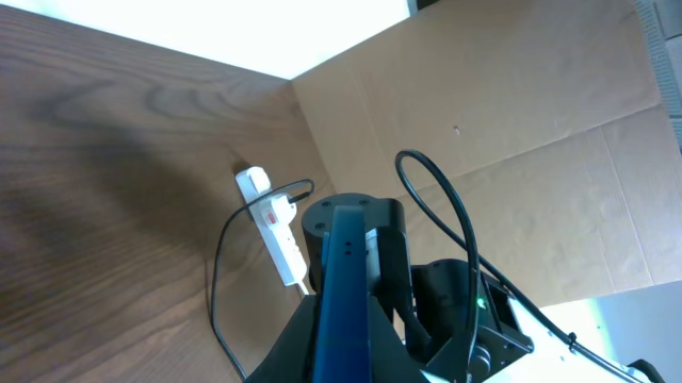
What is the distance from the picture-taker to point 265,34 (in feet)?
2.03

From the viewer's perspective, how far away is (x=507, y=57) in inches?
31.17

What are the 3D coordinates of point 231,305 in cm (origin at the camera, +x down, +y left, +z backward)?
(15.0, 14.7, -45.3)

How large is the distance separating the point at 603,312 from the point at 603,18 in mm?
3400

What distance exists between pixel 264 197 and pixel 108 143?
23.7 cm

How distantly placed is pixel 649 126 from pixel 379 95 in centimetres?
59.8

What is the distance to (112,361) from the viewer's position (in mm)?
296

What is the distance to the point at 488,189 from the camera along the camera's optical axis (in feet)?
2.84

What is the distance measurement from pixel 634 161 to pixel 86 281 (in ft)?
3.28

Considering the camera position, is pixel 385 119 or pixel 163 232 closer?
pixel 163 232

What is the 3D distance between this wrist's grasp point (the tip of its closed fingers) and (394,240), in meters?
0.12

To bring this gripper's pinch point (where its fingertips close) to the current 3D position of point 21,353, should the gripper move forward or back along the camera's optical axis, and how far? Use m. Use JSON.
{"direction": "forward", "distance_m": 0.149}

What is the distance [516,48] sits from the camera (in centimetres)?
78.3

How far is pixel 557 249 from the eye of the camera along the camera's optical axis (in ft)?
2.78

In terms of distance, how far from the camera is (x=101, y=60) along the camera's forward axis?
0.40m

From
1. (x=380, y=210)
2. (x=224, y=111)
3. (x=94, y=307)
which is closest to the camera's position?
(x=380, y=210)

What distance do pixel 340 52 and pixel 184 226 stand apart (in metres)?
0.65

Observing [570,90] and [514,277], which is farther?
[514,277]

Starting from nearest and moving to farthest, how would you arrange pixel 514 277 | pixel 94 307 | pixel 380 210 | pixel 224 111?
pixel 380 210, pixel 94 307, pixel 224 111, pixel 514 277

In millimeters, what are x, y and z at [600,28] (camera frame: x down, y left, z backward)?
(-351, -548, -731)

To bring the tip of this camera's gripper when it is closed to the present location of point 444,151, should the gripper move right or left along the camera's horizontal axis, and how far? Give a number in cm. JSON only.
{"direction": "right", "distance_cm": 25.6}

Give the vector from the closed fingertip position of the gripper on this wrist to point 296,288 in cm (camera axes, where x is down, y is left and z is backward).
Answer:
(13.9, 8.3, -52.1)

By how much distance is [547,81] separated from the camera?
77.9 cm

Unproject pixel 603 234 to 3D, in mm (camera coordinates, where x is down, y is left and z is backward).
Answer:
(101, -615, -811)

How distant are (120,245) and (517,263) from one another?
2.837 ft

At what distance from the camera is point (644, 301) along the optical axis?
3.04 metres

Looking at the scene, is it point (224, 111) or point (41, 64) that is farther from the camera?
point (224, 111)
